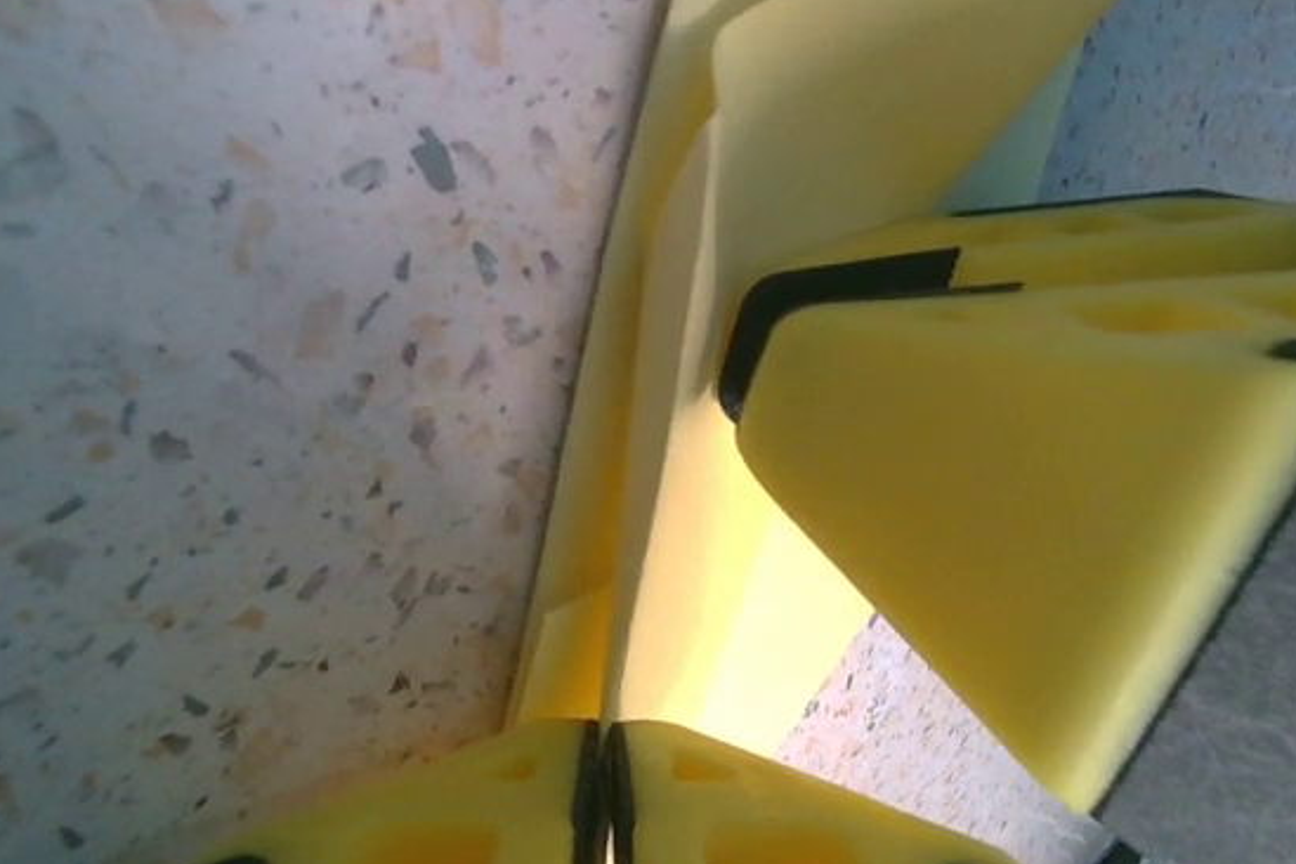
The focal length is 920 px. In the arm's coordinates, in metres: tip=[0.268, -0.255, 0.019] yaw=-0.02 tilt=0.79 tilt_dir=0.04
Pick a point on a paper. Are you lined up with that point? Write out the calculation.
Paper: at (876, 48)
Spot straight below the gripper: (549, 719)
Offset right in the picture ≈ 0.044 m
Offset up in the picture ≈ 0.065 m
Picture right, in the arm's axes = (cos(yaw), sin(yaw)) = (cos(-0.02), sin(-0.02)) = (1.000, -0.020)
Picture up, in the arm's axes = (-sin(yaw), cos(yaw)) = (0.020, 1.000)
Move = offset right × picture right + offset up × picture up = 0.044 × (1.000, -0.020) + 0.065 × (0.020, 1.000) = (0.045, 0.064) m
New position = tip + move = (0.268, -0.255) + (0.045, 0.064) = (0.313, -0.191) m
Length of the move = √(0.045² + 0.064²) = 0.078 m
Lined up (within 0.02 m)? 0.078 ≥ 0.02, so no
